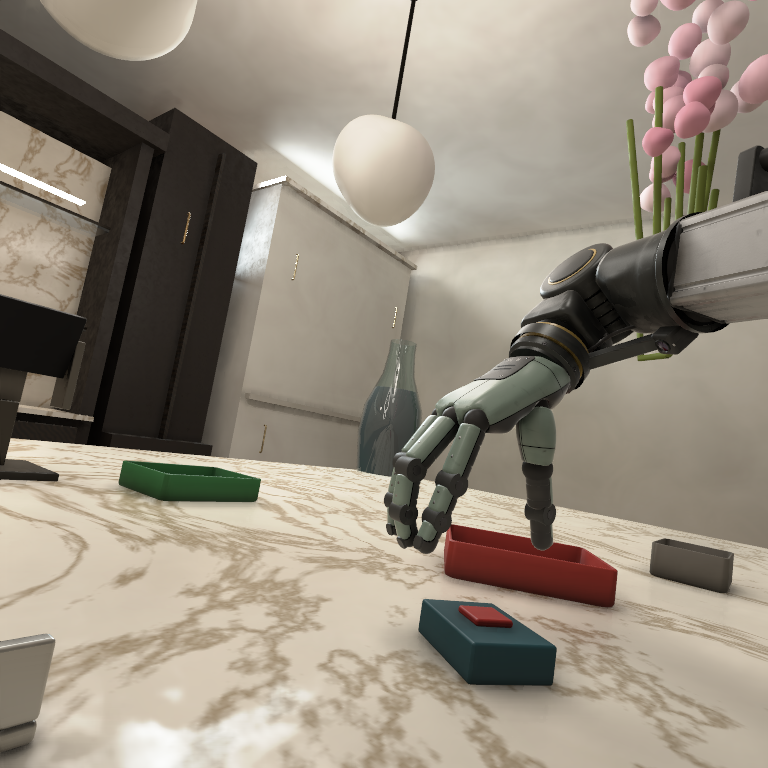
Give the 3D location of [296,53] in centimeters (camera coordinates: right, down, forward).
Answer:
(-38.6, -145.9, 223.5)

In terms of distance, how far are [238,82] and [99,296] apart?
124.2cm

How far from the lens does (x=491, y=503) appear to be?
1.652m

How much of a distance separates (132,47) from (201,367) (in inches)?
72.19

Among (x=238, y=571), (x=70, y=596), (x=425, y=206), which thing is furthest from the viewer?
(x=425, y=206)

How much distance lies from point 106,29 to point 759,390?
309.5 centimetres

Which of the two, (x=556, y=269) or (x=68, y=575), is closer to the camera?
(x=68, y=575)

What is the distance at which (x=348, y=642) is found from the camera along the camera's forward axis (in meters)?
0.332

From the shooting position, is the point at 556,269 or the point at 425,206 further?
the point at 425,206

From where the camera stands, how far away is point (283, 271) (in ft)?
9.843

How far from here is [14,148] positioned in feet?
7.327

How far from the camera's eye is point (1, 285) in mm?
2223

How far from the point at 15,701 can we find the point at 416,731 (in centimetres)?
16.7

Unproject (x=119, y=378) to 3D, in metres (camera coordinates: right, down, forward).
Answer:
(-1.259, -0.026, 2.410)

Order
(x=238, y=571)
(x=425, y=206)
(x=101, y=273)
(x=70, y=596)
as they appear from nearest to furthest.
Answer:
(x=70, y=596), (x=238, y=571), (x=101, y=273), (x=425, y=206)

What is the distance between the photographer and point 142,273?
247.0 centimetres

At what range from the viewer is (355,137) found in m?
1.591

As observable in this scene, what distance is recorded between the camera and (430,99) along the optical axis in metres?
2.389

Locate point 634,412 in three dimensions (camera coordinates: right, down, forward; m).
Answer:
(1.476, 0.168, 2.983)

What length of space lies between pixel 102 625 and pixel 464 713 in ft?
0.697

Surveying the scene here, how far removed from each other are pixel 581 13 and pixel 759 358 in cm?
194.5

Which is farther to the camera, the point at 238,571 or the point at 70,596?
the point at 238,571

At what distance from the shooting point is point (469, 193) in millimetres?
3177
